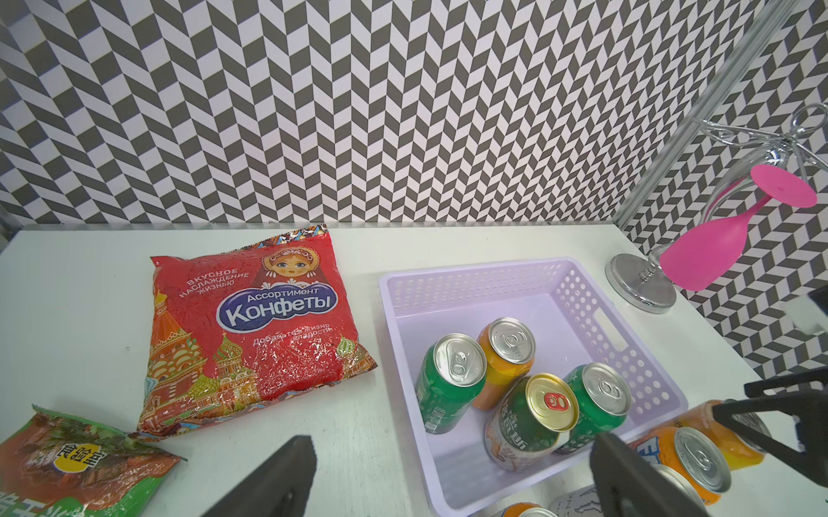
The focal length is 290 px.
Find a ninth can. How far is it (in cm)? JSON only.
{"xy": [533, 418], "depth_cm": 27.6}
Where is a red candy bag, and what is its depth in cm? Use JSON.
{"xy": [254, 331], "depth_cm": 31.9}
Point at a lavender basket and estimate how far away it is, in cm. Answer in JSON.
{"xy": [435, 302], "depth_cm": 45.5}
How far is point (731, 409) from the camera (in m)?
0.286
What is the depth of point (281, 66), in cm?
37.6
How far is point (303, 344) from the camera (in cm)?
32.7
